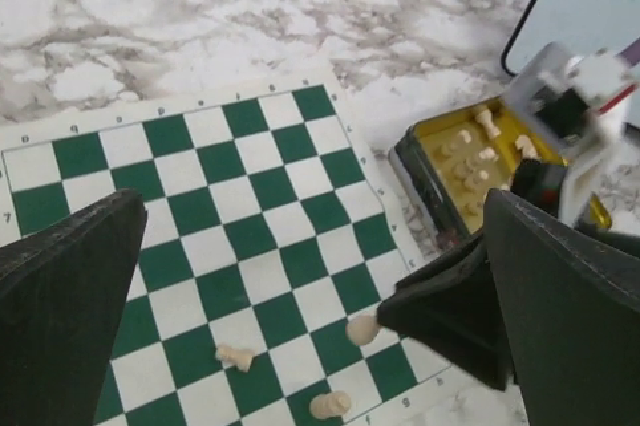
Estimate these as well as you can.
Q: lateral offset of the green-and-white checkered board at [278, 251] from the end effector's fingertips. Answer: left: 4.4 centimeters
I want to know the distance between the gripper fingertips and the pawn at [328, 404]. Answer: 31.9 centimeters
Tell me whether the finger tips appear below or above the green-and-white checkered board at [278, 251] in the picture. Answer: above
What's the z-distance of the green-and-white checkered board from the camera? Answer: 49.3 centimeters
